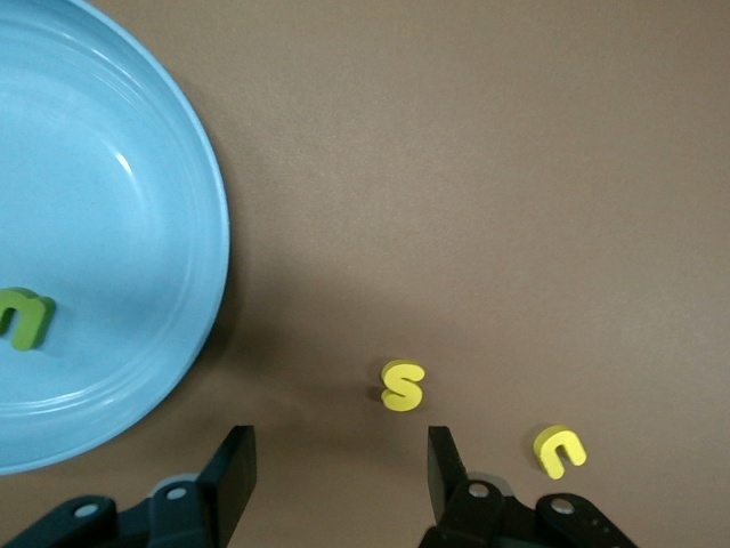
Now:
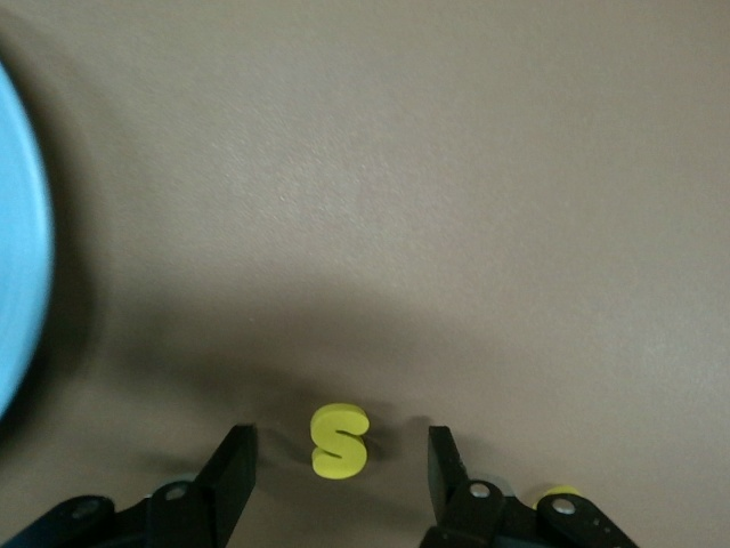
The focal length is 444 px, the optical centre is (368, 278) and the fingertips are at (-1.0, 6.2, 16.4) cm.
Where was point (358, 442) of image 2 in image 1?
[416, 386]
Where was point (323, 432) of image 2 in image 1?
[391, 379]
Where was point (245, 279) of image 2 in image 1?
[340, 270]
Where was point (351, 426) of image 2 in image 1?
[412, 375]
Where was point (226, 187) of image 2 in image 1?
[329, 204]
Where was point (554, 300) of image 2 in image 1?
[559, 291]
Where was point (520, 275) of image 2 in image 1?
[534, 272]
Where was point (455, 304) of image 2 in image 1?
[487, 291]
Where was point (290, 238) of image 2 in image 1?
[372, 241]
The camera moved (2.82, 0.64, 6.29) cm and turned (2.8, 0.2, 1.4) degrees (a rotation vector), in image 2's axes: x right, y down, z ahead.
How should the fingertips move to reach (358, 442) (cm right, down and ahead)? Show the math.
Match in image 1: (416, 386)
Lens distortion: small
Corrected for the turn = (416, 386) rotated by (-2.8, -0.2, -1.4) degrees = (418, 408)
Disparity in x = 418 − 358 = 60 px
Pixels from centre = 418 − 368 = 50 px
Depth = (focal length × move right − pixels from centre × move ahead) ÷ disparity = (444 × 2.82 − 50 × 6.29) ÷ 60 = (1252.08 − 314.5) ÷ 60 = 937.58 ÷ 60 = 15.6 cm
Right of the camera = (x − centre x) × depth ÷ focal length = (358 − 368) × 15.6 ÷ 444 = -0.4 cm
Down from the camera = (y − centre y) × depth ÷ focal length = (442 − 278) × 15.6 ÷ 444 = 5.8 cm
From the fingertips = (right, down, depth) − fingertips = (-0.4, 5.8, 15.6) − (-1.0, 6.2, 16.4) = (0.6, -0.4, -0.8) cm
Between the fingers? yes
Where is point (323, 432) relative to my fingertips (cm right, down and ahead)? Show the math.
Match in image 1: (391, 379)
Lens distortion: small
Corrected for the turn = (391, 379) rotated by (-2.8, -0.2, -1.4) degrees = (392, 401)
Disparity in x = 392 − 323 = 69 px
Pixels from centre = 392 − 368 = 24 px
Depth = (focal length × move right − pixels from centre × move ahead) ÷ disparity = (444 × 2.82 − 24 × 6.29) ÷ 69 = (1252.08 − 150.96) ÷ 69 = 1101.12 ÷ 69 = 16.0 cm
Right of the camera = (x − centre x) × depth ÷ focal length = (323 − 368) × 16.0 ÷ 444 = -1.6 cm
Down from the camera = (y − centre y) × depth ÷ focal length = (432 − 278) × 16.0 ÷ 444 = 5.5 cm
From the fingertips = (right, down, depth) − fingertips = (-1.6, 5.5, 16.0) − (-1.0, 6.2, 16.4) = (-0.6, -0.7, -0.4) cm
Between the fingers? yes
